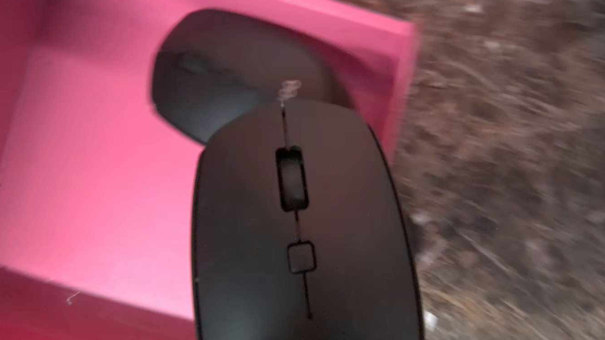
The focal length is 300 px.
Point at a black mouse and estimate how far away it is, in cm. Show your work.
Position in the image: (226, 59)
Edges: (152, 89), (324, 46)
Apparent size = √((324 − 152)² + (89 − 46)²) = 177 px
Physical size ≈ 8.4 cm
Depth = focal length × physical size / apparent size = 300 × 8.4 / 177 = 14.2 cm
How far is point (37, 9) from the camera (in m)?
0.154
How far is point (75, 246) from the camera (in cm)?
15.4
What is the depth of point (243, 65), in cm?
13.2
